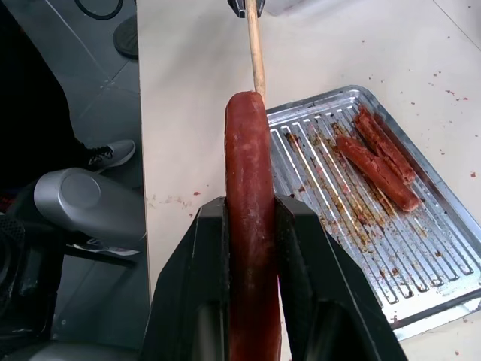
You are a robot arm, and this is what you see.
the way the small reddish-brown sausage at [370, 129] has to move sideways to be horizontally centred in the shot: left.
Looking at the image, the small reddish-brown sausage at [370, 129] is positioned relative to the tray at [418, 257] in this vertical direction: up.
